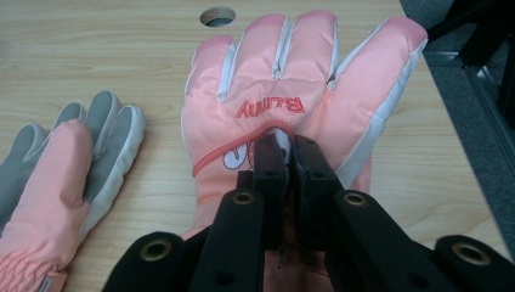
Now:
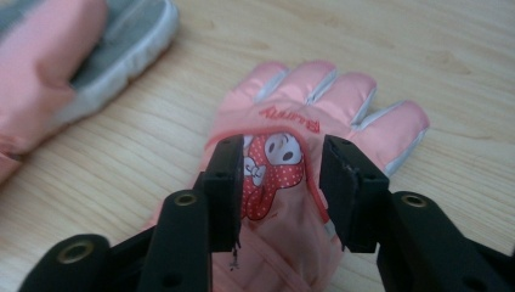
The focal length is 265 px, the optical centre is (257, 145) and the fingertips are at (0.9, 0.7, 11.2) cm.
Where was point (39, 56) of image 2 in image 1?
[61, 189]
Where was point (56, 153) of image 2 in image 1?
[90, 256]
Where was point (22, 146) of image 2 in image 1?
[66, 261]
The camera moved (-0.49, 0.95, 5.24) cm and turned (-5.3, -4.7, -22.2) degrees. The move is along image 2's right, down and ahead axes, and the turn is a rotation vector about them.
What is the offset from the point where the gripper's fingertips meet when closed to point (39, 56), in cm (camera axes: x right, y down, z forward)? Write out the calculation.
In image 1: (61, 189)
Lens distortion: small
With the camera's turn undone = (61, 189) rotated by (5.3, 4.7, 22.2) degrees = (95, 94)
Parallax in x = 95 - 39 = 56 px
Pixels from centre = 95 - 257 = -162 px
Depth = (focal length * move right - pixels from centre * move ahead) / parallax = (265 * (-0.49) - (-162) * 5.24) / 56 = (-129.85 - (-848.88)) / 56 = 719.03 / 56 = 12.8 cm
Right of the camera = (x - centre x) * depth / focal length = (39 - 257) * 12.8 / 265 = -10.5 cm
Down from the camera = (y - centre y) * depth / focal length = (56 - 145) * 12.8 / 265 = -4.3 cm
From the fingertips = (right, down, depth) - fingertips = (-10.5, -4.3, 12.8) - (0.9, 0.7, 11.2) = (-11.4, -5.0, 1.6) cm
Between the fingers? no
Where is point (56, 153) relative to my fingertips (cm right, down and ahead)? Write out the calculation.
In image 1: (90, 256)
Lens distortion: small
With the camera's turn undone = (90, 256) rotated by (5.3, 4.7, 22.2) degrees = (99, 163)
Parallax in x = 99 - 56 = 43 px
Pixels from centre = 99 - 257 = -158 px
Depth = (focal length * move right - pixels from centre * move ahead) / parallax = (265 * (-0.49) - (-158) * 5.24) / 43 = (-129.85 - (-827.92)) / 43 = 698.07 / 43 = 16.2 cm
Right of the camera = (x - centre x) * depth / focal length = (56 - 257) * 16.2 / 265 = -12.3 cm
Down from the camera = (y - centre y) * depth / focal length = (153 - 145) * 16.2 / 265 = 0.5 cm
From the fingertips = (right, down, depth) - fingertips = (-12.3, 0.5, 16.2) - (0.9, 0.7, 11.2) = (-13.2, -0.2, 5.0) cm
Between the fingers? no
